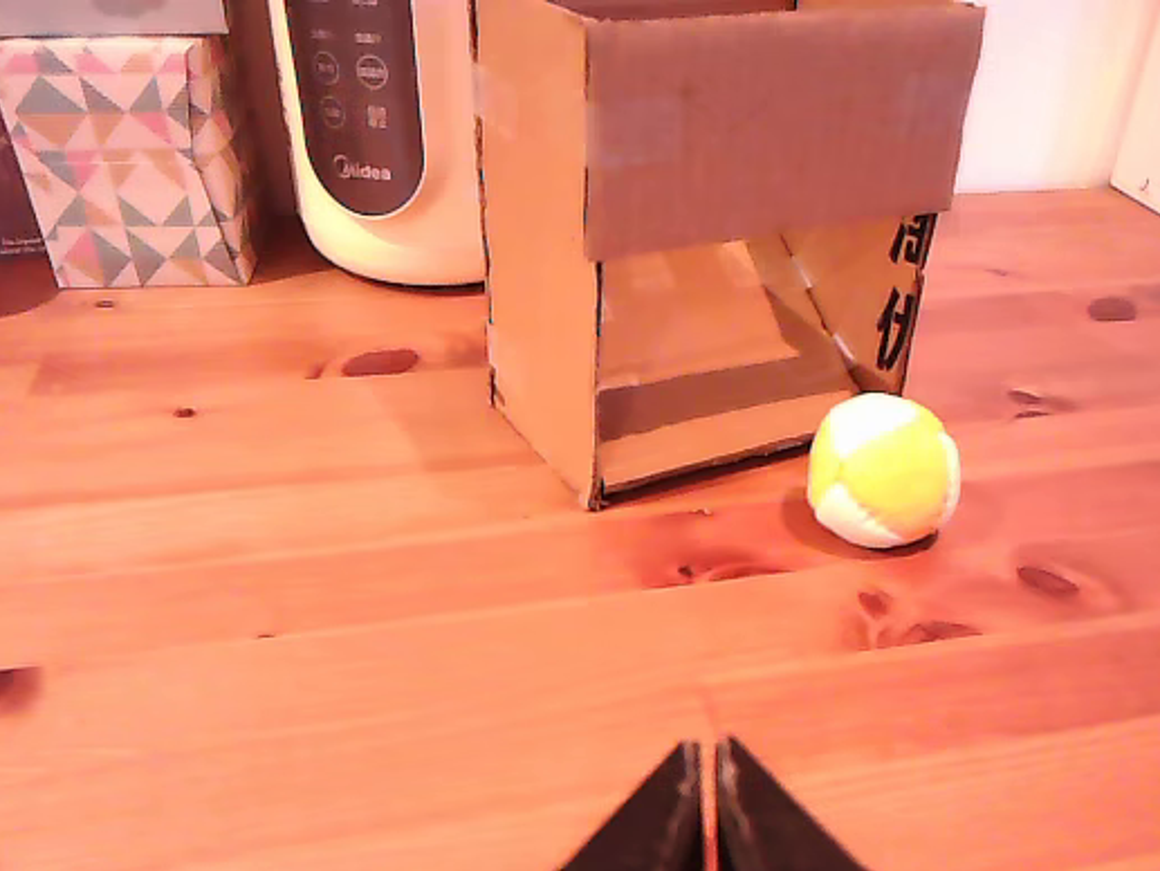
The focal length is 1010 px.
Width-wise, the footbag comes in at 5.5 cm.
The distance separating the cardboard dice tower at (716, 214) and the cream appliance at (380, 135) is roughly 22.8 cm.
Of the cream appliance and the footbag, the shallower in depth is the footbag.
